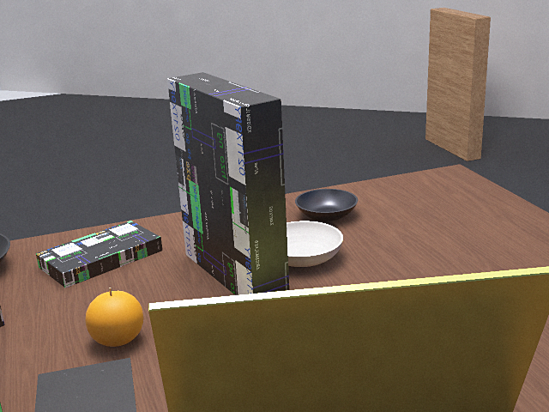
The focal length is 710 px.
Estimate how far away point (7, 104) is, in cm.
501.1
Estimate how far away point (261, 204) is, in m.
0.854
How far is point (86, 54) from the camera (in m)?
5.032
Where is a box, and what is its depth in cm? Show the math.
Pixel: (98, 253)
Opposite edges: (46, 272), (155, 234)
Size in the image = sqrt((155 - 46)**2 + (272 - 234)**2) = 115 px
True size ~ 16.6 cm
Depth = focal length * true size / size in the image = 710 * 16.6 / 115 = 102.5 cm
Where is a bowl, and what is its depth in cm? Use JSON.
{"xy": [311, 243], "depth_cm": 105.9}
